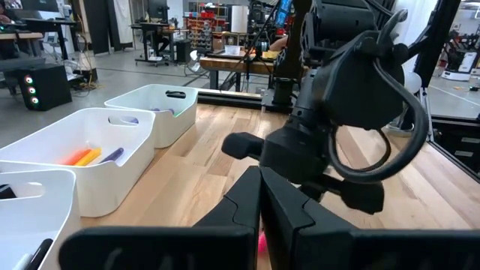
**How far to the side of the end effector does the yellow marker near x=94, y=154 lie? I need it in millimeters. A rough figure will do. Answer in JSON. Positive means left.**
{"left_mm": 276}

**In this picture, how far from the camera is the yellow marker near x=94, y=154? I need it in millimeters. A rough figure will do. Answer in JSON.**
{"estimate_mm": 432}

